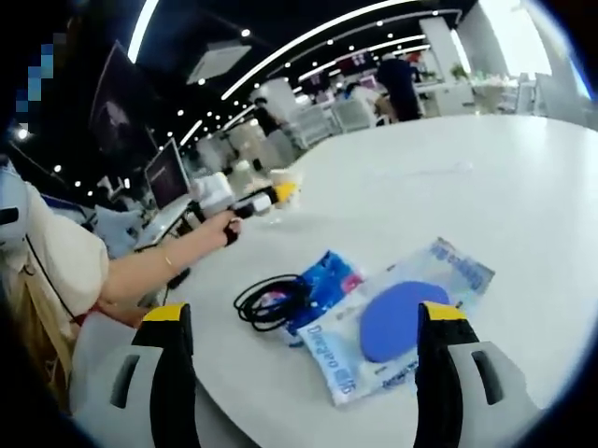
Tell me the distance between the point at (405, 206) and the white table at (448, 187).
4.3 inches.

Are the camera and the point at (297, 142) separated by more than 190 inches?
No.

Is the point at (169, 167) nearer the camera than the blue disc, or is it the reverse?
The blue disc.

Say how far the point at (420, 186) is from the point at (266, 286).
13.9 inches.

